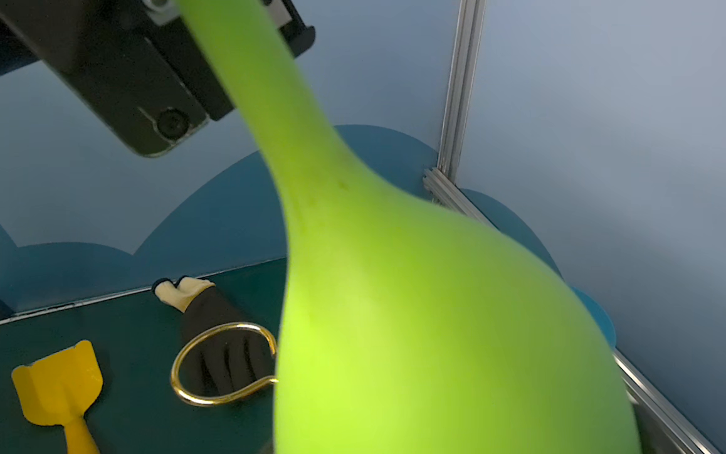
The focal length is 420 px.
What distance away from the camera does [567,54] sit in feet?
1.812

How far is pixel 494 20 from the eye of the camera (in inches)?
27.04

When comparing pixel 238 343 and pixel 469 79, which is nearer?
pixel 238 343

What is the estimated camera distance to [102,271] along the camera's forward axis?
0.785m

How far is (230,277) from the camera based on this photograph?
773 millimetres

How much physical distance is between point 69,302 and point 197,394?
338 mm

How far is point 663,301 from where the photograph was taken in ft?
1.564

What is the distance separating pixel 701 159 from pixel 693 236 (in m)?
0.085

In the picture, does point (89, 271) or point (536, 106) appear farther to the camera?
point (89, 271)

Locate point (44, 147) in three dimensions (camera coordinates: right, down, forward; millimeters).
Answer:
(-409, -104, 662)

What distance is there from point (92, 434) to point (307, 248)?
1.971 feet

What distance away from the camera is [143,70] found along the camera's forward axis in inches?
4.63

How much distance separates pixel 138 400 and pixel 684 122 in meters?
0.715

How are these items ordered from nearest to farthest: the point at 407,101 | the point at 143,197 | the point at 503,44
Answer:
the point at 503,44 → the point at 143,197 → the point at 407,101

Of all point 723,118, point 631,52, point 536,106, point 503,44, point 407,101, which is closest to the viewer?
point 723,118

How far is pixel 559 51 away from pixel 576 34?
0.036 meters

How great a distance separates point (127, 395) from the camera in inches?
23.63

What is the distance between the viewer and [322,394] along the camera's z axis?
0.070 metres

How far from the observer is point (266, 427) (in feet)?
1.837

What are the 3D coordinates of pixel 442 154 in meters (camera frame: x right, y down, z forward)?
(0.174, -0.147, 0.878)

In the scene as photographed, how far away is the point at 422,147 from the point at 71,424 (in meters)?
0.637

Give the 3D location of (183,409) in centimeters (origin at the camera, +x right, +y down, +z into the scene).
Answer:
(-20.2, 20.0, 58.1)

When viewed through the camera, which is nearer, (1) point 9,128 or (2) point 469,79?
(1) point 9,128
